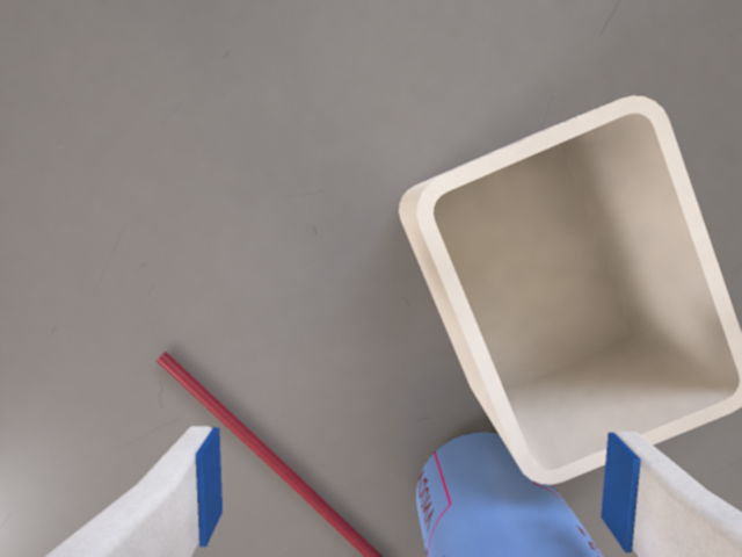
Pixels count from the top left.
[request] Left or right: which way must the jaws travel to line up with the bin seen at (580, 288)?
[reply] right
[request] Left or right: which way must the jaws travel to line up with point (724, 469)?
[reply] right
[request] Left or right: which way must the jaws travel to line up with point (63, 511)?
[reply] left
